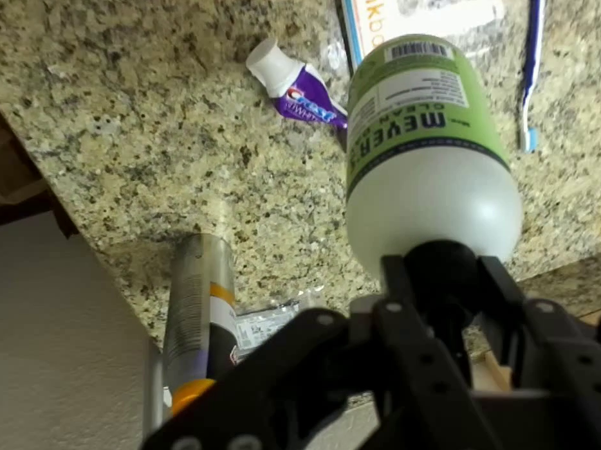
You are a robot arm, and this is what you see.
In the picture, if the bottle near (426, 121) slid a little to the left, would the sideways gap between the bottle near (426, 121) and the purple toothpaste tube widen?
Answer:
No
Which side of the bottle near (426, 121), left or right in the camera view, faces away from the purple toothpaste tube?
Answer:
Right
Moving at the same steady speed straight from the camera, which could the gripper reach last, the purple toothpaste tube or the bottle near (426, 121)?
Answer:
The purple toothpaste tube
